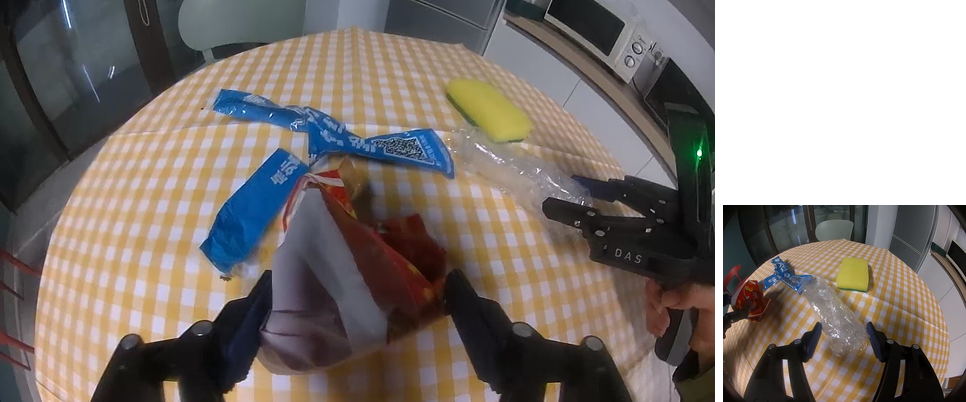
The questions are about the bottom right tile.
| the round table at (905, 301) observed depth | 0.16 m |
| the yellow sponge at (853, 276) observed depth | 0.16 m |
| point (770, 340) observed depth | 0.12 m |
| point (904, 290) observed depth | 0.18 m |
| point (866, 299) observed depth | 0.17 m |
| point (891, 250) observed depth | 0.98 m |
